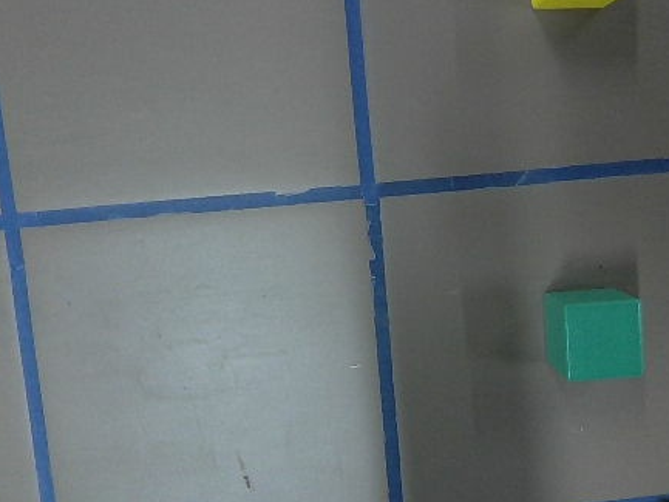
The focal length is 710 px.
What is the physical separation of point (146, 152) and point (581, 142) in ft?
0.95

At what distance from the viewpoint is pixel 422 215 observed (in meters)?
0.48

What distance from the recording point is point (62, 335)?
0.49 m

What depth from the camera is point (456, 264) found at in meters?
0.48

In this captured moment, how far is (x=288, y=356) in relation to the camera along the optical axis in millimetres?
493

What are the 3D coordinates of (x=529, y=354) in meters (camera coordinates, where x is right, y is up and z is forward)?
(0.135, -0.072, 0.489)

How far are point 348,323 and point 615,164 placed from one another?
0.21 m

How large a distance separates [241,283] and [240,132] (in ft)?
0.33

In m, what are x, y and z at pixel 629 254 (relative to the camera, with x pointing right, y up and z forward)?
(0.202, -0.002, 0.480)

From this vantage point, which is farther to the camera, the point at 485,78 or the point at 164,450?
the point at 164,450

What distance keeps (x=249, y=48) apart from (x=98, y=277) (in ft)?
0.60

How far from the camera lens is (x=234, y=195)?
1.582 feet

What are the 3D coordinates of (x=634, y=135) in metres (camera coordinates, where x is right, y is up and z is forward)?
(0.202, 0.078, 0.471)

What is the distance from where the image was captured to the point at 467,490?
19.67 inches

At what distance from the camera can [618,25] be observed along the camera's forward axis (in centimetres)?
46.4

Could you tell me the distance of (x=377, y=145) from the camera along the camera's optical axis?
0.48 metres

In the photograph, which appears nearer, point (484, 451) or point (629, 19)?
point (629, 19)

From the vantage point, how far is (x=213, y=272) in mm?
488

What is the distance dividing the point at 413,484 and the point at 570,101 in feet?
0.94

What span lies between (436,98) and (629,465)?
29.2 cm
